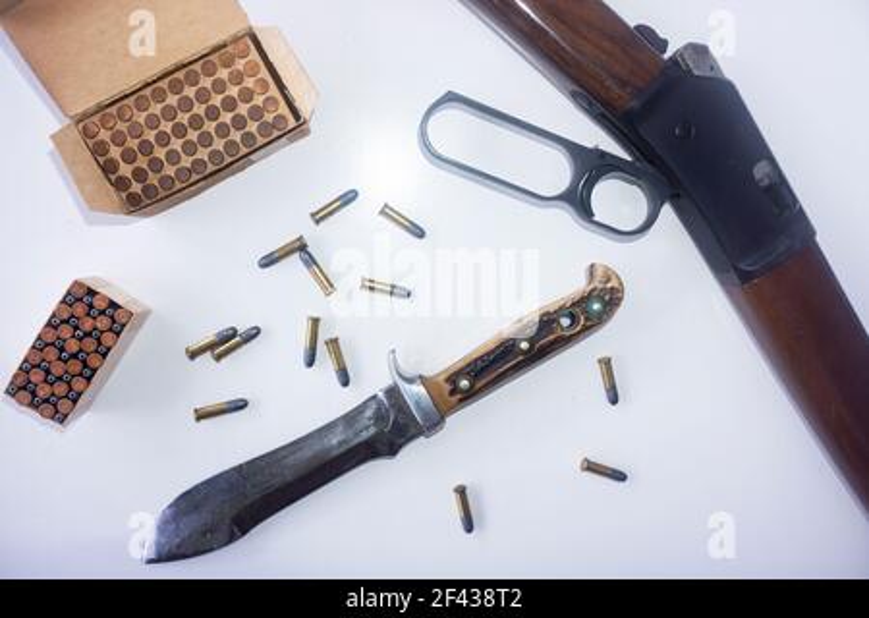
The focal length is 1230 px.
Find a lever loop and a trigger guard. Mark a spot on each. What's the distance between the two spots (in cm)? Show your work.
Lever loop: pixel (580, 168), depth ≈ 59.8 cm
Trigger guard: pixel (626, 178), depth ≈ 59.1 cm
Difference in the image plane ≈ 2.2 cm
Depth difference = 59.8 - 59.1 = 0.7 cm
Total distance = √(difference in the image plane² + depth difference²) = √(2.2² + 0.7²) = 2.3 cm
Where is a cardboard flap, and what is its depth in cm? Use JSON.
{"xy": [290, 70], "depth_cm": 60.6}
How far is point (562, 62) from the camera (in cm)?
54.7
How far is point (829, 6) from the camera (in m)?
0.64
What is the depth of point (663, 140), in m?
0.55
